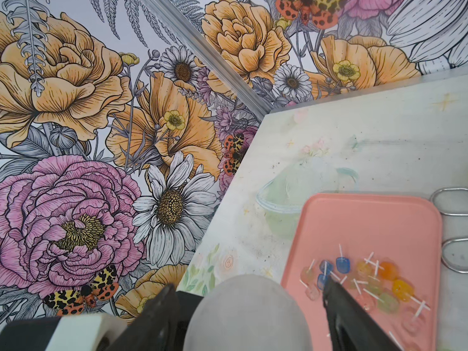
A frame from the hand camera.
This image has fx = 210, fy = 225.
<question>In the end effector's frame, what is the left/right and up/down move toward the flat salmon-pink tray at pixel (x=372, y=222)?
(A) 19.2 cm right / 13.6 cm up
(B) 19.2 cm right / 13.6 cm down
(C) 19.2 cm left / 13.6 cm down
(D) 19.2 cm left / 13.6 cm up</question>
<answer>B</answer>
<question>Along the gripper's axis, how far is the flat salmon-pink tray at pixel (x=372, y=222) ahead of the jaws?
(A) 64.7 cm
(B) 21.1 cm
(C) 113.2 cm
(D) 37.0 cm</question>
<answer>B</answer>
